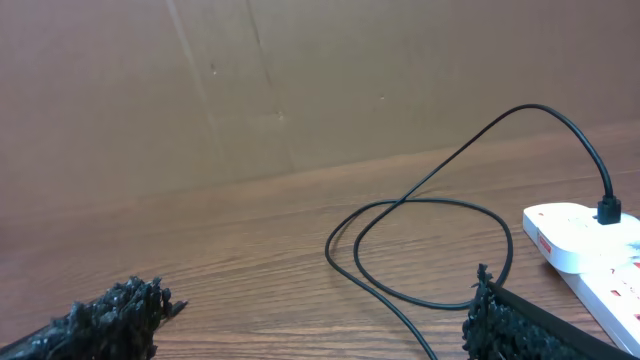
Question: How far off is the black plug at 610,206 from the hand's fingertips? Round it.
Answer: 28 centimeters

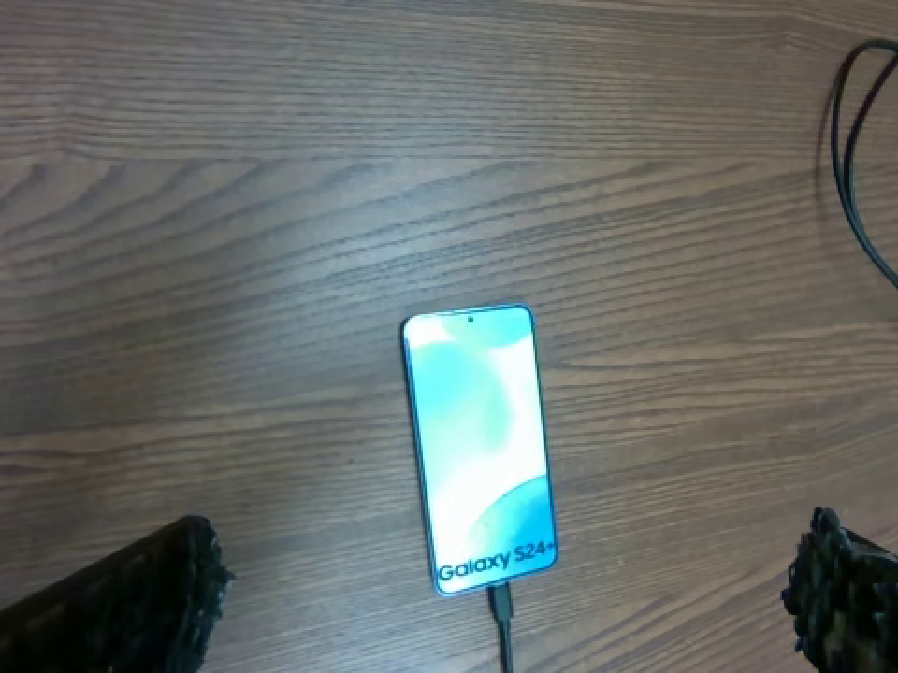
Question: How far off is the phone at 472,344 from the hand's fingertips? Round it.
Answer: 25 centimeters

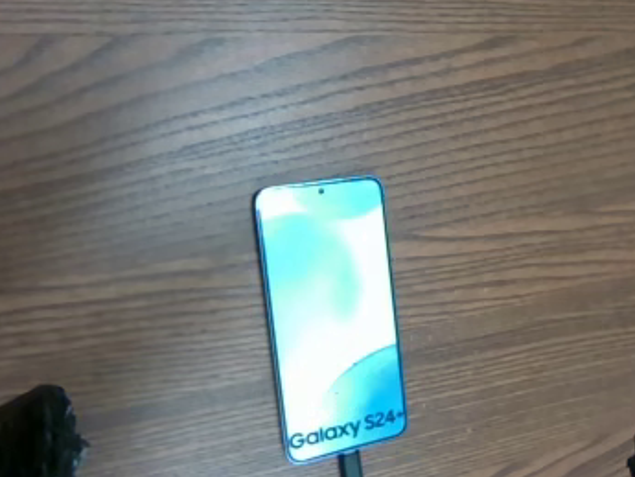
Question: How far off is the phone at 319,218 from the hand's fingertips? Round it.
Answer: 25 centimeters

